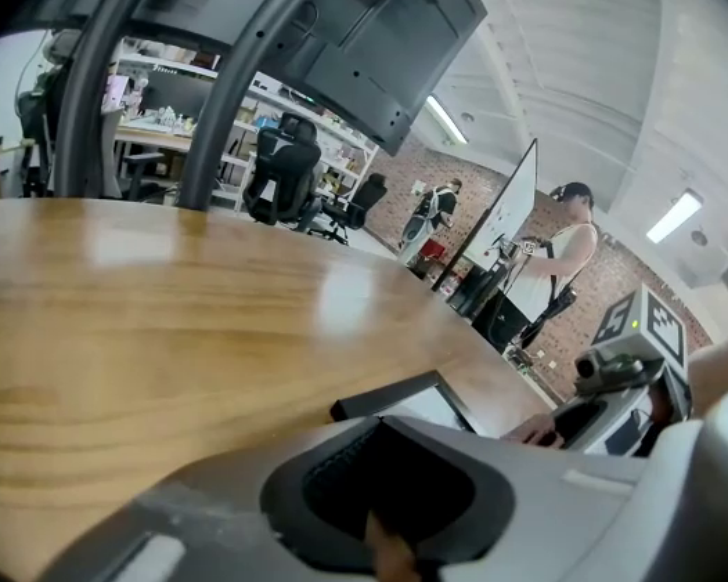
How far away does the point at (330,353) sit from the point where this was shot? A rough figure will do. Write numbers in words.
six inches

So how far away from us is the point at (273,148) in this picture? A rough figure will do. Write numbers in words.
fifty-three inches

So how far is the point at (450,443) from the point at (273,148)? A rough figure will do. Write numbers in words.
seventy-two inches

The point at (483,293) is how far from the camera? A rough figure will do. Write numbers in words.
one hundred fifteen inches

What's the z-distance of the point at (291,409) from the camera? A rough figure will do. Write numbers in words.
four inches

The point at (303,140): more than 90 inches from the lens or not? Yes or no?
no

